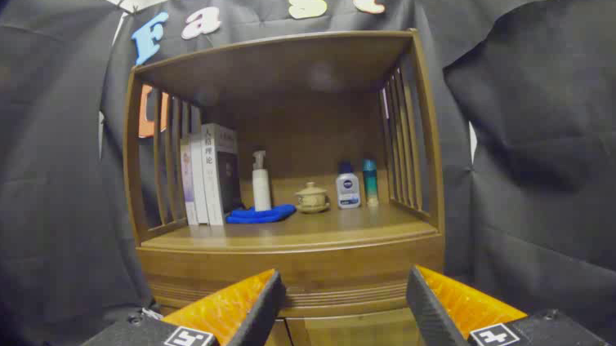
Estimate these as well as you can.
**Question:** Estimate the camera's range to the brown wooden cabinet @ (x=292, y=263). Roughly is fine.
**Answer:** 37 centimeters

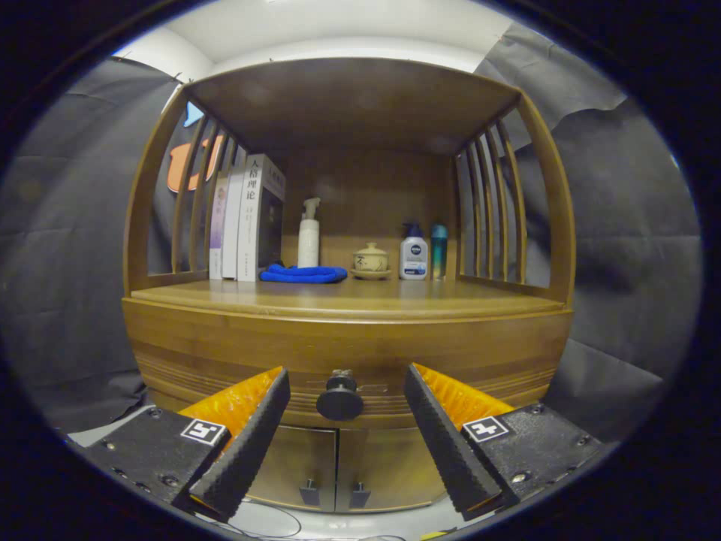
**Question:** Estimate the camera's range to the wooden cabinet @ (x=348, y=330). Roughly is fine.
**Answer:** 19 centimeters

